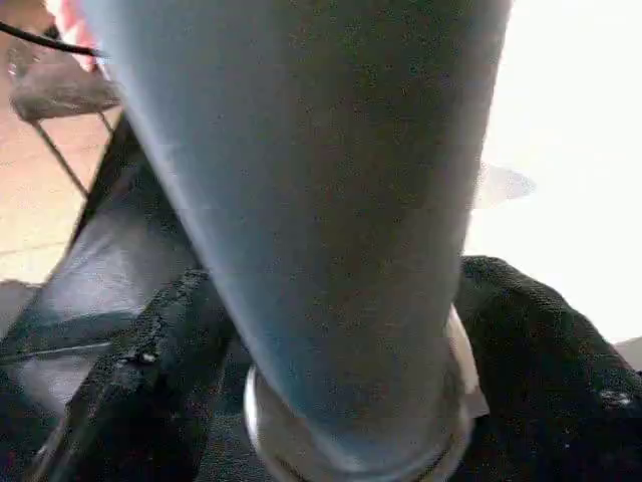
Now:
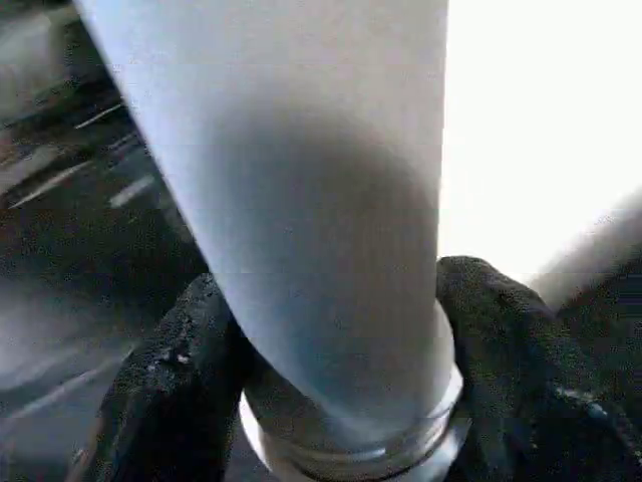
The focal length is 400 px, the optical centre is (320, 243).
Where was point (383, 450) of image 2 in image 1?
out of view
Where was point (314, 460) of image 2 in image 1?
out of view
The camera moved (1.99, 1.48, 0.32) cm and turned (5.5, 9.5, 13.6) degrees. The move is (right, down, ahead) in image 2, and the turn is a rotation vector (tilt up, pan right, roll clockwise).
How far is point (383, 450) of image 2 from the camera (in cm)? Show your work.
Match in image 1: out of view, so can't triangulate
Estimated depth ~ 8.5 cm
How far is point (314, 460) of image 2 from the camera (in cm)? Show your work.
Match in image 1: out of view, so can't triangulate
Estimated depth ~ 8.5 cm
